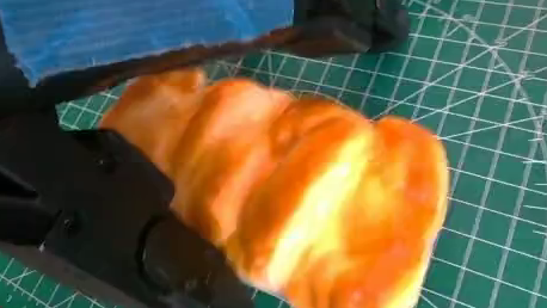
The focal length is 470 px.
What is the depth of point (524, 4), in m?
0.169
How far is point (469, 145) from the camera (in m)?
0.153
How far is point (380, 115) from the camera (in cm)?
16.7
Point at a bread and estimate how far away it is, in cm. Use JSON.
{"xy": [320, 198], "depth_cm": 11.7}
